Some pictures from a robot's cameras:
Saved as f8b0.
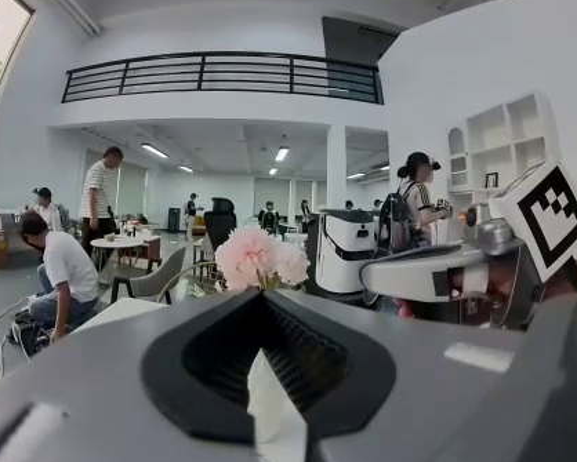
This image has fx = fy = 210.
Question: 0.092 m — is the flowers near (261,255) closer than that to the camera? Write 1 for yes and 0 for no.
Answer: 0

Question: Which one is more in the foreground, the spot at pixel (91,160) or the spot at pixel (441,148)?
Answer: the spot at pixel (441,148)

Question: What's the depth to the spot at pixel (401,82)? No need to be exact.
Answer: ~2.5 m

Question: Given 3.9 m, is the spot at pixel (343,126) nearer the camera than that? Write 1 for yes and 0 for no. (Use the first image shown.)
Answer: 1

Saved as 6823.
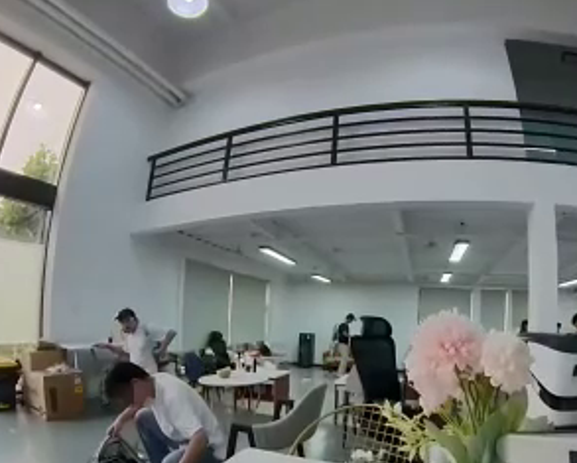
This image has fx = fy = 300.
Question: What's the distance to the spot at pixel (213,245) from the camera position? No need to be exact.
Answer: ~6.2 m

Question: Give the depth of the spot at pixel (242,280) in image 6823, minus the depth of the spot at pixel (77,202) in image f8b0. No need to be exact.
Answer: 3.6 m

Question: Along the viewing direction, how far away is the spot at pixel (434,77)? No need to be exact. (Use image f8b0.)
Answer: ~1.9 m

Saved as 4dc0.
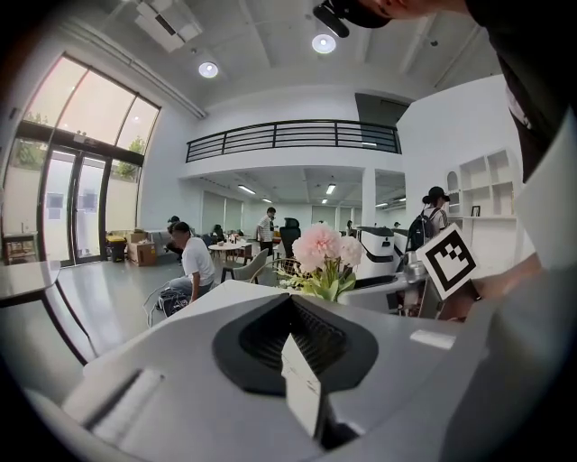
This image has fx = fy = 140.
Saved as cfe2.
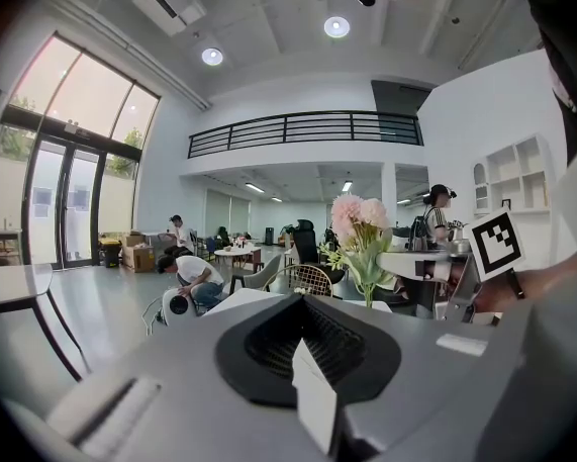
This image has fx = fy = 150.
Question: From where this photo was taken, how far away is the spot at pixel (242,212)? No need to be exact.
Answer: ~7.3 m

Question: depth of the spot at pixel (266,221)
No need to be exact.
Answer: ~7.1 m

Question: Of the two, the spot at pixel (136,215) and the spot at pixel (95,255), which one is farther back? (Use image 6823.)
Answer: the spot at pixel (136,215)

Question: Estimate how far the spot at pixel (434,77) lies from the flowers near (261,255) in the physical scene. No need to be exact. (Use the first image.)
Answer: ~3.1 m

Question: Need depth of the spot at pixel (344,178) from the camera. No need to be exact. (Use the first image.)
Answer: ~3.0 m

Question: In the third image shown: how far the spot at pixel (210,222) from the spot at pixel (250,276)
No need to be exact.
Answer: ~5.1 m

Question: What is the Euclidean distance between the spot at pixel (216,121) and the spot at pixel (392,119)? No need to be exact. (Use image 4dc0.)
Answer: ~5.9 m

